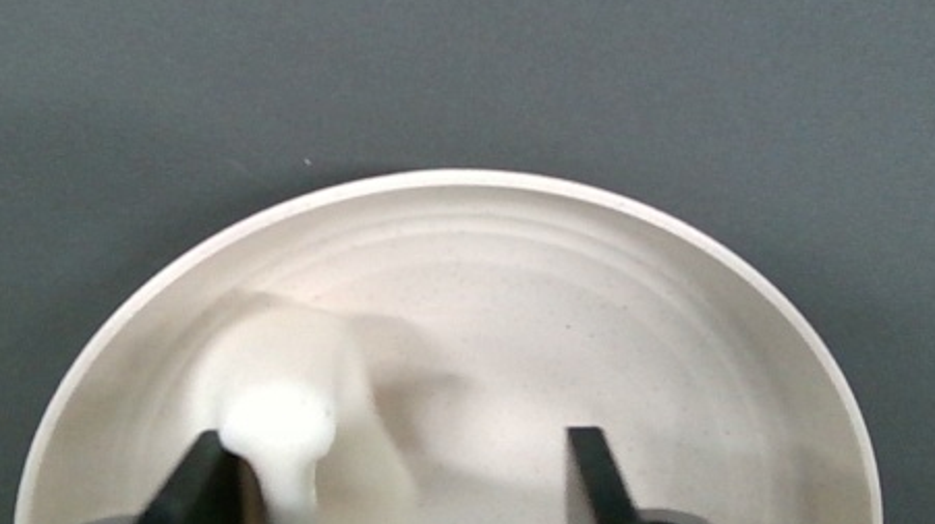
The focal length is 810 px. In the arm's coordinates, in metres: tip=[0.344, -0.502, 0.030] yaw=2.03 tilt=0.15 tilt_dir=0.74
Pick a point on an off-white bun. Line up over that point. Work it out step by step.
Off-white bun: at (293, 446)
Going straight down, the gripper lands at: (406, 429)
Offset right in the image ~ -0.019 m
Offset up in the image ~ 0.022 m (measured parallel to the ground, though from here the point appears below the landing spot)
Image right, in the arm's axes = (cos(yaw), sin(yaw)) = (cos(2.03), sin(2.03)) = (-0.443, 0.896)
Image up, in the arm's axes = (-sin(yaw), cos(yaw)) = (-0.896, -0.443)
Move = offset right * image right + offset up * image up = -0.019 * (-0.443, 0.896) + 0.022 * (-0.896, -0.443) = (-0.011, -0.027) m
Goal = tip + move = (0.344, -0.502) + (-0.011, -0.027) = (0.333, -0.529) m
Length of the move = sqrt((-0.011)**2 + (-0.027)**2) = 0.029 m
Lined up before moving (within 0.02 m)? 0.029 >= 0.02, so no
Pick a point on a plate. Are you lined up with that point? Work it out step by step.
Plate: at (676, 313)
Going straight down, the gripper lands at: (406, 429)
Offset right in the image ~ 0.062 m
Offset up in the image ~ 0.028 m
Image right, in the arm's axes = (cos(yaw), sin(yaw)) = (cos(2.03), sin(2.03)) = (-0.443, 0.896)
Image up, in the arm's axes = (-sin(yaw), cos(yaw)) = (-0.896, -0.443)
Move = offset right * image right + offset up * image up = 0.062 * (-0.443, 0.896) + 0.028 * (-0.896, -0.443) = (-0.053, 0.043) m
Goal = tip + move = (0.344, -0.502) + (-0.053, 0.043) = (0.291, -0.459) m
Length of the move = sqrt((-0.053)**2 + 0.043**2) = 0.068 m
Lined up (within 0.02 m)? 0.068 >= 0.02, so no
